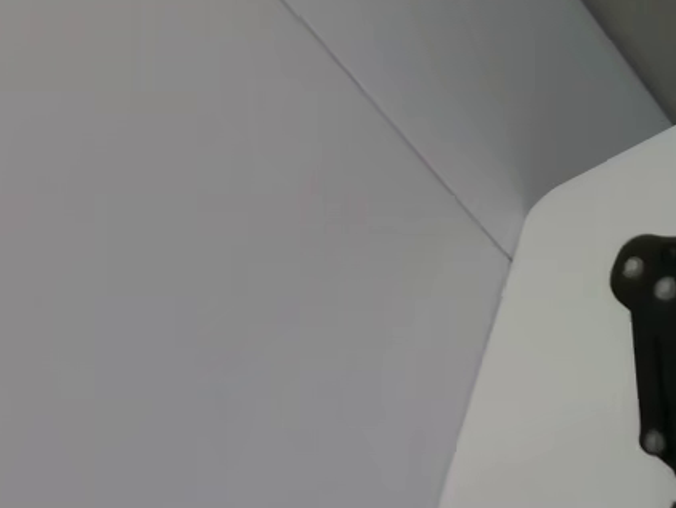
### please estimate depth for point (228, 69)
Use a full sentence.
The depth at point (228, 69) is 0.56 m.

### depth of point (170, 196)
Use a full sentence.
Point (170, 196) lies at roughly 0.49 m from the camera.

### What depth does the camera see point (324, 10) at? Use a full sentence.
The camera sees point (324, 10) at a depth of 0.64 m.

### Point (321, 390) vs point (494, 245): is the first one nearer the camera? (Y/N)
Y.

